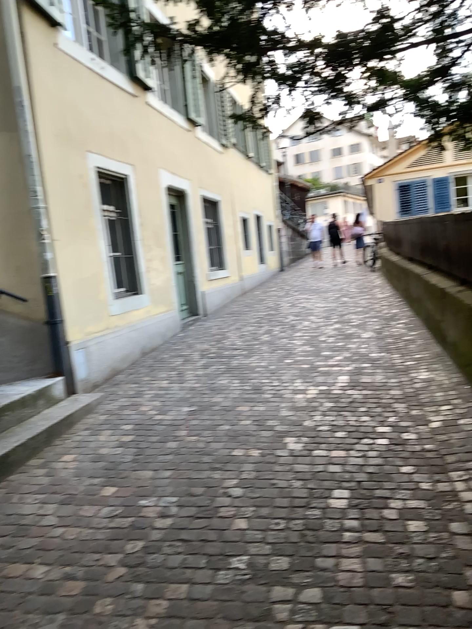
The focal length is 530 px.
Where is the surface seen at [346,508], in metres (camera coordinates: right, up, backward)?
(0.56, -1.00, -2.69)

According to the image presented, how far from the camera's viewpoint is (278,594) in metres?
2.11

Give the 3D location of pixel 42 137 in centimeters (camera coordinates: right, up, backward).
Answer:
(-176, 158, -474)

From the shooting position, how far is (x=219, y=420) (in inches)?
159

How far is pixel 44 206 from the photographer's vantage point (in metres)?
4.61

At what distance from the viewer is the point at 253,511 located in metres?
2.74

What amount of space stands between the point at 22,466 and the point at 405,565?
2.45 meters

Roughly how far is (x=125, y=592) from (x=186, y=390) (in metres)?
2.65

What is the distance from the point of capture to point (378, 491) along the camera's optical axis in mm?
2830

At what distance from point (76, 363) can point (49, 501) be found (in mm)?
1999

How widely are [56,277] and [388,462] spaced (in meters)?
3.20

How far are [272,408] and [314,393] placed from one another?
46 cm

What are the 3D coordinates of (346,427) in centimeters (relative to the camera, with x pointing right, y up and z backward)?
(77, -81, -370)

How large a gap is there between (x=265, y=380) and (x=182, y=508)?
88.0 inches

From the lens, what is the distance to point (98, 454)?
3.56 meters

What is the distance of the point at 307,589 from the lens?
2125 mm

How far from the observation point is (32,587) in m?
2.27

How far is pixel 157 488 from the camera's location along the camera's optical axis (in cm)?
304
